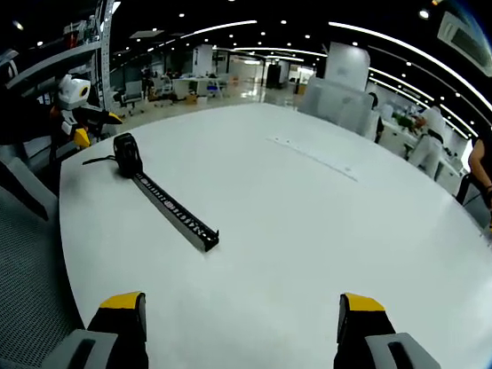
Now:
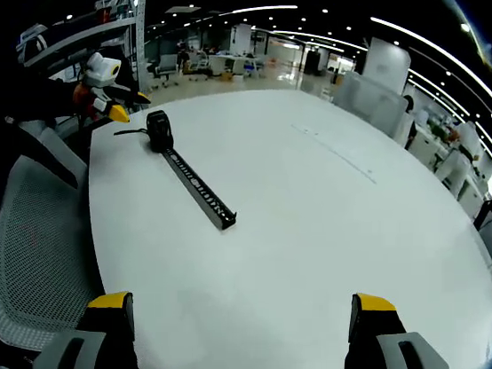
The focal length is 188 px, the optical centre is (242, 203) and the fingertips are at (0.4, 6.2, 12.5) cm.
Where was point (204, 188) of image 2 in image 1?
[180, 209]
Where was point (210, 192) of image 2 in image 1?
[187, 213]
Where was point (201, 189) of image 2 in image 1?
[176, 211]
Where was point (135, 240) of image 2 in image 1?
[112, 271]
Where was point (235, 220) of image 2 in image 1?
[218, 240]
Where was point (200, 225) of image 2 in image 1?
[180, 249]
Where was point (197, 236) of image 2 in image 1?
[178, 259]
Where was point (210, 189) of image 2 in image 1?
[187, 210]
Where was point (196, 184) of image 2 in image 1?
[171, 206]
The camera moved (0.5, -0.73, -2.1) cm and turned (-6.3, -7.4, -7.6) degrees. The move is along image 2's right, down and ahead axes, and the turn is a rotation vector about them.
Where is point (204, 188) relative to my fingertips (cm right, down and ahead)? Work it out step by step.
Match in image 1: (180, 209)
Lens distortion: small
Corrected for the turn = (180, 209) rotated by (6.3, 7.4, 7.6) degrees = (207, 182)
Shift in y = 182 - 188 = -6 px, too small to triangulate
Depth: about 30.5 cm
Right of the camera: about -6.3 cm
Down from the camera: about -2.5 cm
From the fingertips = (right, down, depth) - fingertips = (-6.3, -2.5, 30.5) - (0.4, 6.2, 12.5) = (-6.7, -8.7, 18.0) cm
Between the fingers? no
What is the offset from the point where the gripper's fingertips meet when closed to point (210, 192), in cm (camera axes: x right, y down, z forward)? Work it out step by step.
Match in image 1: (187, 213)
Lens distortion: small
Corrected for the turn = (187, 213) rotated by (6.3, 7.4, 7.6) degrees = (213, 187)
Shift in y = 187 - 192 = -5 px, too small to triangulate
Depth: about 29.7 cm
Right of the camera = (x - centre x) * depth / focal length = (210 - 242) * 29.7 / 188 = -5.1 cm
Down from the camera = (y - centre y) * depth / focal length = (192 - 203) * 29.7 / 188 = -1.7 cm
From the fingertips = (right, down, depth) - fingertips = (-5.1, -1.7, 29.7) - (0.4, 6.2, 12.5) = (-5.5, -7.9, 17.2) cm
Between the fingers? no
